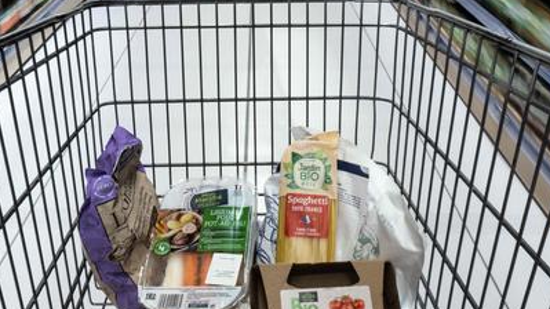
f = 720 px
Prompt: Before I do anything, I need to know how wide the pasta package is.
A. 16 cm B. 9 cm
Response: B. 9 cm

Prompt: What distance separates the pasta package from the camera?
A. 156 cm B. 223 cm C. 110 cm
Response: C. 110 cm

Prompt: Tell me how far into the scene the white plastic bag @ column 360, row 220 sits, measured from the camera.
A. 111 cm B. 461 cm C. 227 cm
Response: A. 111 cm

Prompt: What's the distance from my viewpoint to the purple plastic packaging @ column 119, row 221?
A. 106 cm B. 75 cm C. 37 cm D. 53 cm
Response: A. 106 cm

